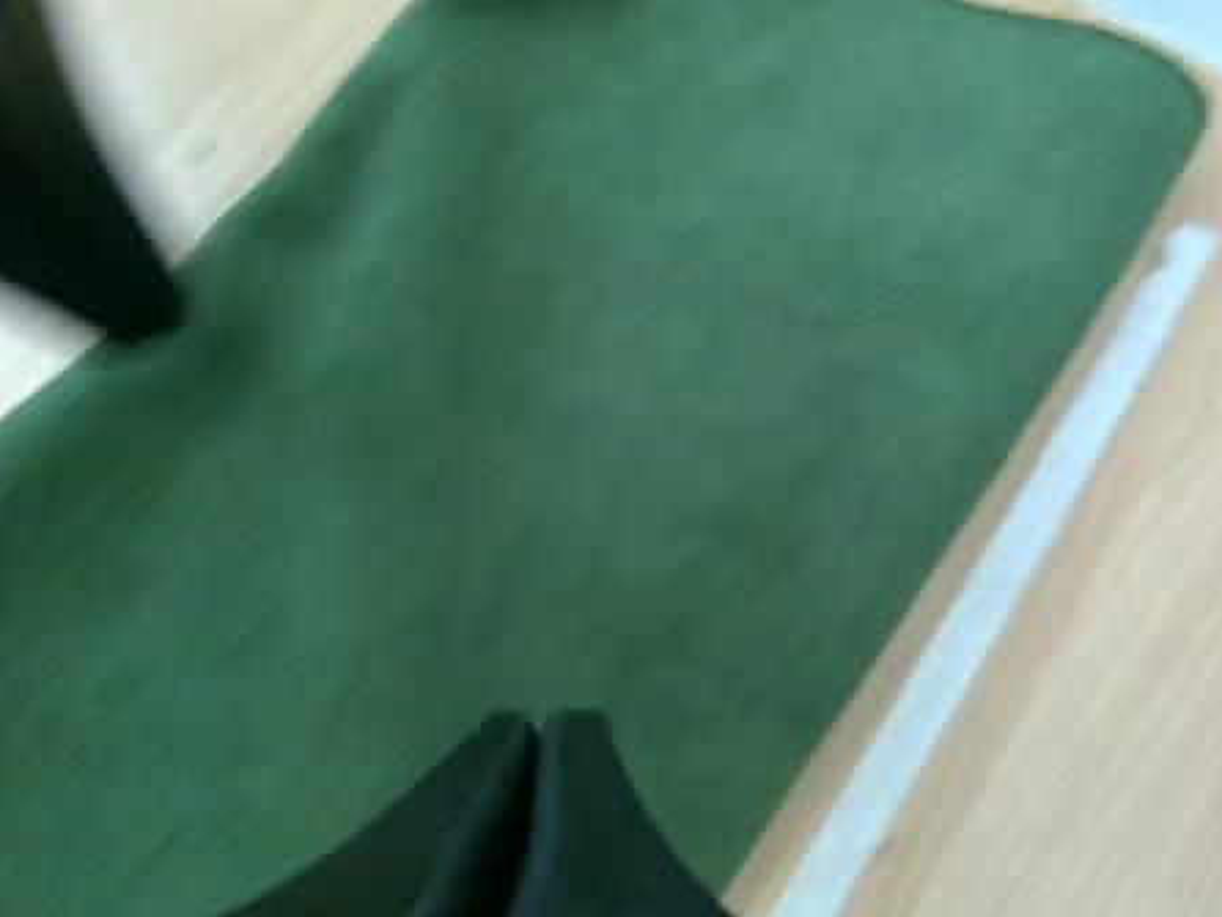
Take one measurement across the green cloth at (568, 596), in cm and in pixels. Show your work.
True size ≈ 19.1 cm
Endpoints: (217, 226), (772, 812)
Size in pixels = √((772 - 217)² + (812 - 226)²) = 807 px
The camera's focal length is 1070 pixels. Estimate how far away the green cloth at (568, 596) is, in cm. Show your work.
Depth = focal length · true size / size in pixels = 1070 · 19.1 / 807 = 25.3 cm
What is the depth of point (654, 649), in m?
0.23
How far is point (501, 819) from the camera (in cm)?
9.0
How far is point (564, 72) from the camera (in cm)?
28.7
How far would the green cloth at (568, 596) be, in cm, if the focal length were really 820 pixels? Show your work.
Depth = focal length · true size / size in pixels = 820 · 19.1 / 807 = 19.4 cm
